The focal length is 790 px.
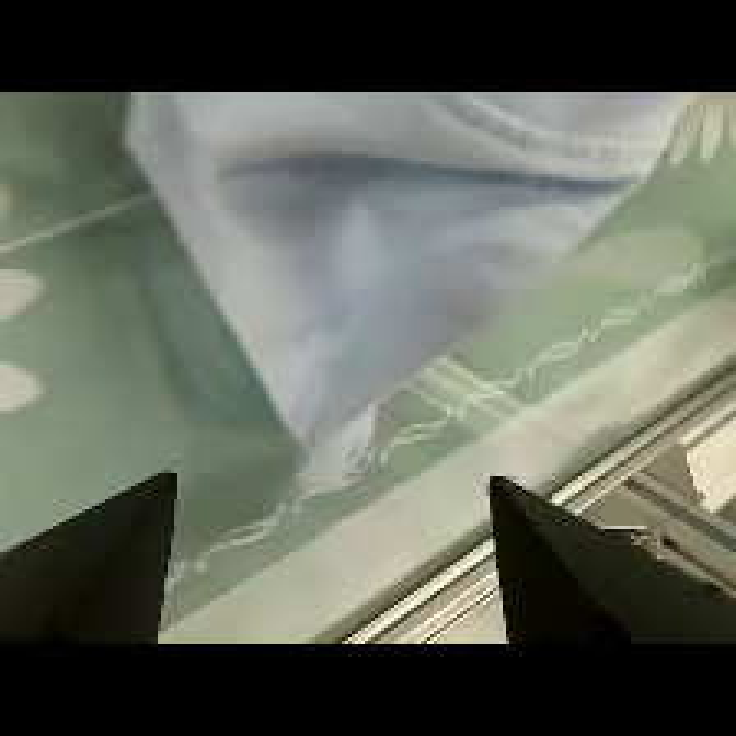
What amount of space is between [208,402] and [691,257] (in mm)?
231

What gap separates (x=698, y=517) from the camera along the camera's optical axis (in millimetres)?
332

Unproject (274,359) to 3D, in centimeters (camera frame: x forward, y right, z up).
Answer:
(22.8, -2.0, 0.6)

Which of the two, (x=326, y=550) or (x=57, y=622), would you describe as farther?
(x=326, y=550)

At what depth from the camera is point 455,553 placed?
330mm

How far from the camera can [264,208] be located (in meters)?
0.21

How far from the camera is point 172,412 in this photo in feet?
0.71

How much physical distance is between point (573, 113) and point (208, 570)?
7.53 inches

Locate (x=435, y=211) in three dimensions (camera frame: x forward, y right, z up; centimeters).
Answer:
(24.3, 2.8, 5.2)

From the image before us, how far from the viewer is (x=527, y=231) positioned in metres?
0.27

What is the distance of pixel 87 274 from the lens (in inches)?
7.30

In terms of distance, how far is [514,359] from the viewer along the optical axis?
297 millimetres

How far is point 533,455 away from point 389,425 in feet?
0.30

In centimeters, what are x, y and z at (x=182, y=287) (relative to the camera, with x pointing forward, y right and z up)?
(20.2, -4.1, 2.4)

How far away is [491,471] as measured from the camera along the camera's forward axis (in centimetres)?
31.9

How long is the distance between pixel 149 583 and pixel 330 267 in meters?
0.14

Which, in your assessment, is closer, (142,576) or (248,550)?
(142,576)

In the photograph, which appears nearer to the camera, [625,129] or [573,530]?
[573,530]

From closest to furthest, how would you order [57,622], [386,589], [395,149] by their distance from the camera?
[57,622] < [395,149] < [386,589]

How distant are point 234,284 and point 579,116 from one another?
137 millimetres

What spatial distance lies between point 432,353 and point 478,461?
0.06 m

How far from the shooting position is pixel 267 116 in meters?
0.20

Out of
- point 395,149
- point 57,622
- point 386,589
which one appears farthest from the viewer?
point 386,589
